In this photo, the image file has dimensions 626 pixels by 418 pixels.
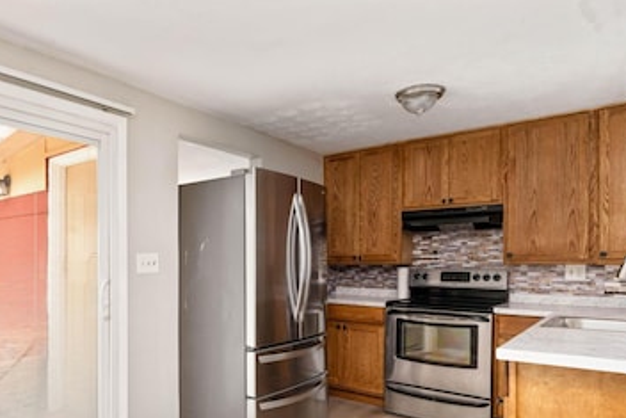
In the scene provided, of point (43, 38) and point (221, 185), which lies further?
point (221, 185)

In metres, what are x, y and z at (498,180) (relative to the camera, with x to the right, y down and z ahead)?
(1.37, -0.19, 4.07)

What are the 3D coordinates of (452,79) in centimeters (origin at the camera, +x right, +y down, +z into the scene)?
(76, -73, 307)

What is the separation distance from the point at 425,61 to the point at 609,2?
2.53ft

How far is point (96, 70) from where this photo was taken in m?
2.59

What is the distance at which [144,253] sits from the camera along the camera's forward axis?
2.83 meters

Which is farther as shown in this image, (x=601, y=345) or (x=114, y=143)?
(x=114, y=143)

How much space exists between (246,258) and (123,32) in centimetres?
143

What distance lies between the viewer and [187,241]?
3.17 metres

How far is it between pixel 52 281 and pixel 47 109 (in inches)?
35.2

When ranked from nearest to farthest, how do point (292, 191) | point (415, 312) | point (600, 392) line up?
1. point (600, 392)
2. point (292, 191)
3. point (415, 312)

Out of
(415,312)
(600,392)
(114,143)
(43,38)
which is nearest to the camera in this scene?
(600,392)

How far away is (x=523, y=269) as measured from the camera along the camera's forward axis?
13.8 ft

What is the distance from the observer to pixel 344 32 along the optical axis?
7.82 ft

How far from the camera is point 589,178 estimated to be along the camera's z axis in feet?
12.4

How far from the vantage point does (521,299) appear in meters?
4.16

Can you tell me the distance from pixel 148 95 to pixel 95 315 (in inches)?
55.6

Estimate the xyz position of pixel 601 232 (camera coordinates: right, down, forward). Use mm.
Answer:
(1910, 190, 3704)

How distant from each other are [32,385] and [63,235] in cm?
79

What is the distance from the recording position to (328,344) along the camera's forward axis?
4.38 metres

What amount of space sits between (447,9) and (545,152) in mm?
2077

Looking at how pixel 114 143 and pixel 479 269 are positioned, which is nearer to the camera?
pixel 114 143

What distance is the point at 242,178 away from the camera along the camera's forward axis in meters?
2.99
